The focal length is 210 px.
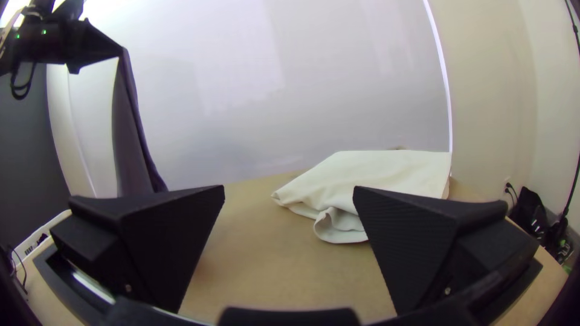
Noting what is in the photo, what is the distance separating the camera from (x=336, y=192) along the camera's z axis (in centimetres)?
30.7

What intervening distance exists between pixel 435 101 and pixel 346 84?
0.358 m

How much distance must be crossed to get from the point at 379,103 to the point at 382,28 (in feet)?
0.847

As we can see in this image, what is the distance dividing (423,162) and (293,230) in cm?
24.9

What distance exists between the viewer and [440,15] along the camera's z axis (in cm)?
53.5

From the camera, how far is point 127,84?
0.184 meters

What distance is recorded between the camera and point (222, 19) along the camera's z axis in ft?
1.926

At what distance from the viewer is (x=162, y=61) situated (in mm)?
629

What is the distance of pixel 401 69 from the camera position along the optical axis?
23.65 inches

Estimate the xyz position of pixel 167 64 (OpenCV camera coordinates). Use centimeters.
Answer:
(-45.3, -27.2, 63.0)

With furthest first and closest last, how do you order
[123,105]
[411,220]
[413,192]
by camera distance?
1. [413,192]
2. [123,105]
3. [411,220]

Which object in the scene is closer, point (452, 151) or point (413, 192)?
point (413, 192)

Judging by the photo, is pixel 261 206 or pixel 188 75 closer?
pixel 261 206

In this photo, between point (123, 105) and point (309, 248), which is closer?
point (123, 105)

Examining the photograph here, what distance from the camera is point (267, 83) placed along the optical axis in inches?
24.86

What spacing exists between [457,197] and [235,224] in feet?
1.298

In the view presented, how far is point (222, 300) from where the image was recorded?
18.5 cm

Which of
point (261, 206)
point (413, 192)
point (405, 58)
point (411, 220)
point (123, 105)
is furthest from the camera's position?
point (405, 58)

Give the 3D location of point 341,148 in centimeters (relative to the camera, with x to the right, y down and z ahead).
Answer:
(16.5, 3.2, 66.7)

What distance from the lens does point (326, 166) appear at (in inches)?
17.21

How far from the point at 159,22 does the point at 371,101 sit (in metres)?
0.844

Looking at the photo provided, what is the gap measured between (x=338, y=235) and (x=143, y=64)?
0.864 m

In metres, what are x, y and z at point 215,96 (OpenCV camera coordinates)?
(-0.247, -0.139, 0.648)
